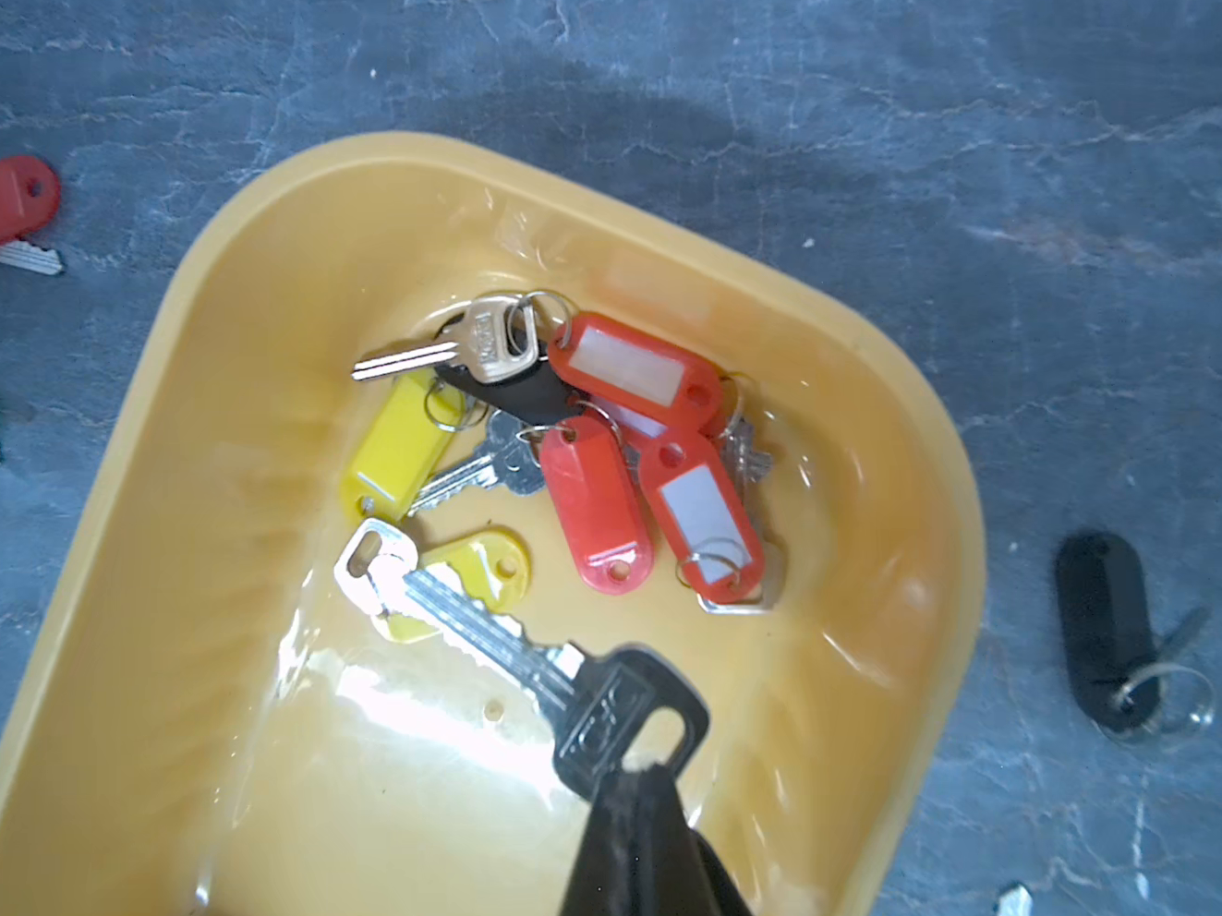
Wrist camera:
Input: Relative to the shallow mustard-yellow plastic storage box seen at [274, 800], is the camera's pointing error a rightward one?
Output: yes
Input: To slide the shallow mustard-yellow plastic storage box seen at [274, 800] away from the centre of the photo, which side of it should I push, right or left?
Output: right
